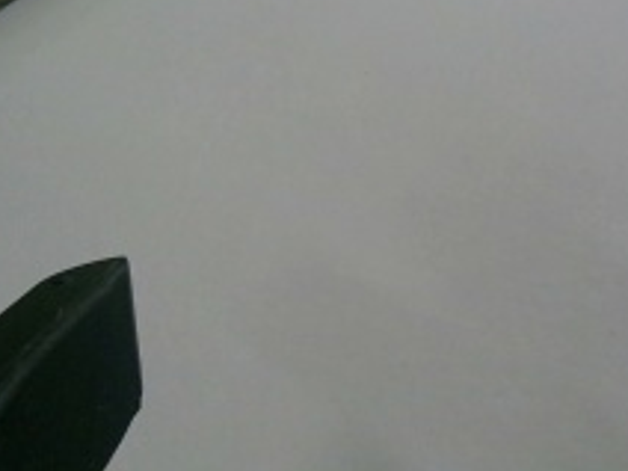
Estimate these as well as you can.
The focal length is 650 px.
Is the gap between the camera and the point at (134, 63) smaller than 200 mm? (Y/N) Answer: N
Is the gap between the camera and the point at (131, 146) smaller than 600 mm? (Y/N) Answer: Y
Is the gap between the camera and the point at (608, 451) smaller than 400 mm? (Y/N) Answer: Y
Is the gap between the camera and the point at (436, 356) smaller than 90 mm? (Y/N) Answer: N
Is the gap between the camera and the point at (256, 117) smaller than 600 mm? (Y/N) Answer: Y
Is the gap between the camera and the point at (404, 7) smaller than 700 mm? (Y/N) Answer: Y
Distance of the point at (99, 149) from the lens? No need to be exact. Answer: approximately 291 mm
